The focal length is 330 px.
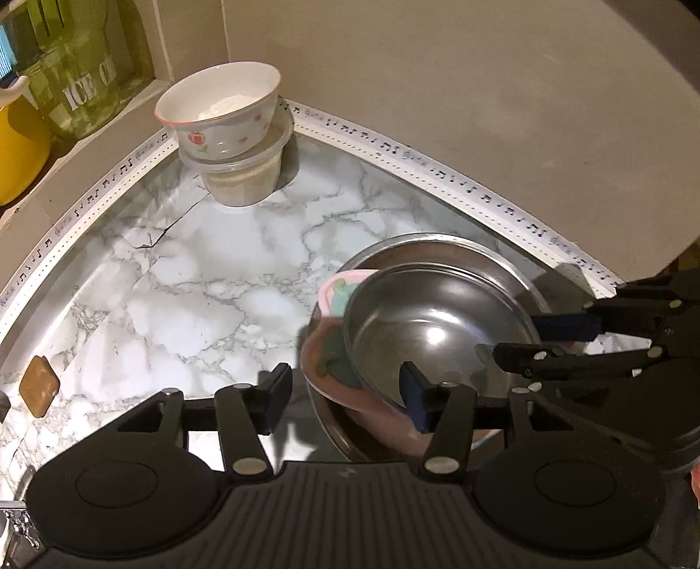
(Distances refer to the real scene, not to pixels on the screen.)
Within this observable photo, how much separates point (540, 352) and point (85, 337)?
0.36 metres

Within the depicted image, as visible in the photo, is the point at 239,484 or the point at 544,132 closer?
the point at 239,484

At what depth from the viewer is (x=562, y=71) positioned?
0.14 m

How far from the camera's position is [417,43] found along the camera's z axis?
18.4 cm

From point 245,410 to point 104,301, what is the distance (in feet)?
0.91

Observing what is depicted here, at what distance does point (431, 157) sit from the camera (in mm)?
267

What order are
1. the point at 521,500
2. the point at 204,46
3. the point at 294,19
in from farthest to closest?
the point at 204,46
the point at 294,19
the point at 521,500

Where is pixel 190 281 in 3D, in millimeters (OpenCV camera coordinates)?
(-144, -11, 278)

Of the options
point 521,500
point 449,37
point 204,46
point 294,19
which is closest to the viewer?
point 521,500

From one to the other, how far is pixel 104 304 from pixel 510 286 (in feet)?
1.15

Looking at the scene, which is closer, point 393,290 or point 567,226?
point 393,290

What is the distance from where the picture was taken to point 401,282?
0.20 m

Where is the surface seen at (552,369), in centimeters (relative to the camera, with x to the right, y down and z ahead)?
(9.2, 3.4, 12.5)

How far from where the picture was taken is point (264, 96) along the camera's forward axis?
0.701ft

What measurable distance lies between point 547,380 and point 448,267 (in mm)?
96

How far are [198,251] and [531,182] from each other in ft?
0.99

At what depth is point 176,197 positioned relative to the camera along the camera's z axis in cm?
32.4

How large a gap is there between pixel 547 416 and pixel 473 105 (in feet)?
0.71

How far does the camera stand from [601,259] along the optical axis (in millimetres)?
225

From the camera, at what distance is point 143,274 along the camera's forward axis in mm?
278

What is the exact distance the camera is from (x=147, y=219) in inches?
11.98

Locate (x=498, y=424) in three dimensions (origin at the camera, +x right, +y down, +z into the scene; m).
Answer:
(0.047, 0.041, 0.090)

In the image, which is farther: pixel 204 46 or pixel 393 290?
pixel 204 46
